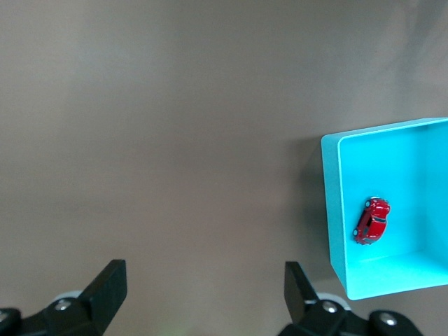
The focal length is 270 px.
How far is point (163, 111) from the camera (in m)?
0.525
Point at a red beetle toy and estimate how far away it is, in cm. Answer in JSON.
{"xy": [371, 227], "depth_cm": 54.1}
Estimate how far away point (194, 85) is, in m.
0.517
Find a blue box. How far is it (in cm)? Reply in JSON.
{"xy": [395, 162], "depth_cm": 54.7}
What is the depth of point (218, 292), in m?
0.613
